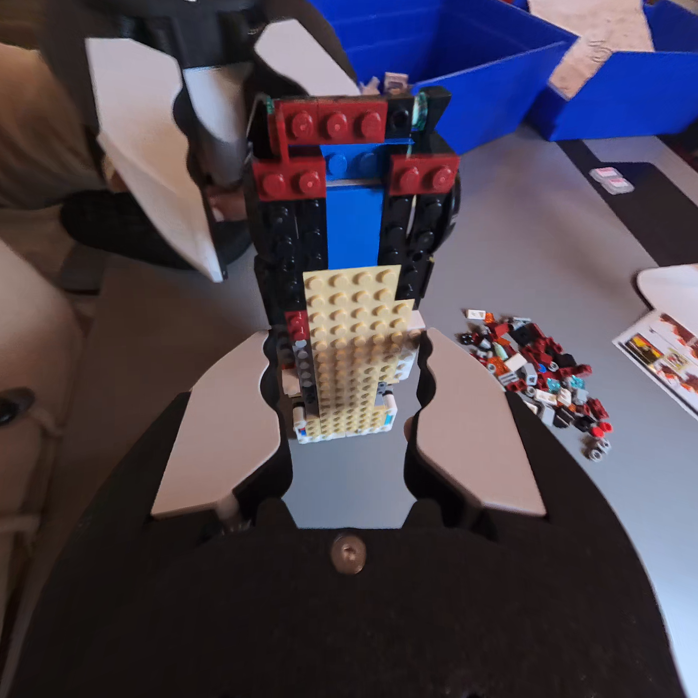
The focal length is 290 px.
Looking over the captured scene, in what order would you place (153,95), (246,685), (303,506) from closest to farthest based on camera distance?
(246,685)
(153,95)
(303,506)

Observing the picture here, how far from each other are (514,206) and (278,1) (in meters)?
0.324

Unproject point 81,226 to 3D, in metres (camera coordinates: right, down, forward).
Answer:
(-0.234, -0.107, 0.256)

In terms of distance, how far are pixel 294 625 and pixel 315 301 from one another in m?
0.083

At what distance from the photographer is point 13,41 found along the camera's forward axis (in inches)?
65.39

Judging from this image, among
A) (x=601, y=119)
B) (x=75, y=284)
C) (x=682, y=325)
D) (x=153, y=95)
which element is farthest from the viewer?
(x=601, y=119)

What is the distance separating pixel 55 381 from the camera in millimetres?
191

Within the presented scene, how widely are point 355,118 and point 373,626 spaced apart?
98 millimetres

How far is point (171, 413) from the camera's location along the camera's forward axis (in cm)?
8.2

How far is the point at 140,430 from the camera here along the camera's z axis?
0.196 meters

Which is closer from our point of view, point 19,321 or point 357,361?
point 357,361

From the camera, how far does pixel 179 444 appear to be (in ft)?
0.240

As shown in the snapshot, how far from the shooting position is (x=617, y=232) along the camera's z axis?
1.136 feet

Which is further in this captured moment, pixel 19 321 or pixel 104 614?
pixel 19 321

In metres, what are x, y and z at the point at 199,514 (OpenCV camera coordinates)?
(-0.030, 0.033, 0.059)

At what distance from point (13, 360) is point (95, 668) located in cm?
20.7

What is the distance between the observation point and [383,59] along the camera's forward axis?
0.423 metres

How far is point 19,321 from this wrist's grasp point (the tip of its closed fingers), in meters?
0.202

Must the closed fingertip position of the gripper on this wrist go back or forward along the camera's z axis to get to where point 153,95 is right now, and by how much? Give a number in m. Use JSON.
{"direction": "back", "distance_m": 0.046}

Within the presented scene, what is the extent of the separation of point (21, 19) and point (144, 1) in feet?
11.557

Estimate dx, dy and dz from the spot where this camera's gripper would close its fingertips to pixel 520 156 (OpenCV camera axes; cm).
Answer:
(23.7, -25.7, 26.0)

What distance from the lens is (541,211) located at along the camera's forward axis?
351 mm

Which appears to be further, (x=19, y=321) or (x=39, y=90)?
(x=39, y=90)

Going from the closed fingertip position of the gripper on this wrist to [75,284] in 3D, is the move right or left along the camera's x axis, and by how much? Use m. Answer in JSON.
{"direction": "left", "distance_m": 0.309}

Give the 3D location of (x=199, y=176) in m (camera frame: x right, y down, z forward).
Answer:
(-0.052, -0.060, 0.101)

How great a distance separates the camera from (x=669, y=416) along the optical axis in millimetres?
239

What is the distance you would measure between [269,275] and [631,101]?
60.0cm
